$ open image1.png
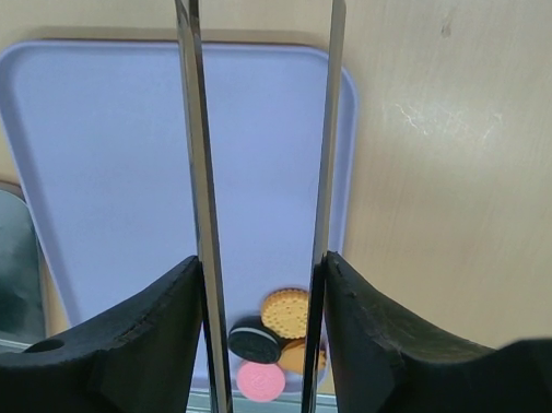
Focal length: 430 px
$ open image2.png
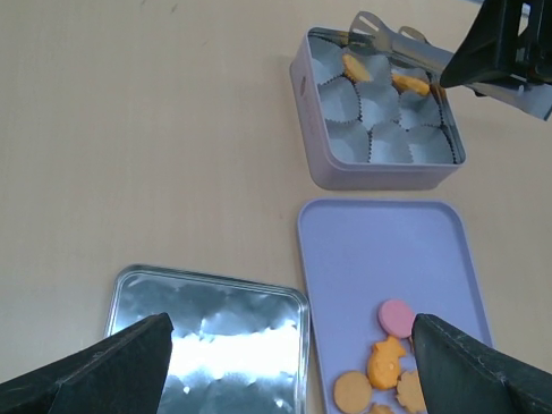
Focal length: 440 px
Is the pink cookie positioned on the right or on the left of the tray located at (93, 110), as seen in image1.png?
right

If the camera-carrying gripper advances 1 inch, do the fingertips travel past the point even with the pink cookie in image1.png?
No

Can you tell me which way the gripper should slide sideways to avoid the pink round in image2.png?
left

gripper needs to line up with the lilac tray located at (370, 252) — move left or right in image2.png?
right

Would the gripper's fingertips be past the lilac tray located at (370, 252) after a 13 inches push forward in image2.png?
Yes

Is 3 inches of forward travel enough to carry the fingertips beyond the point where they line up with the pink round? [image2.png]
No

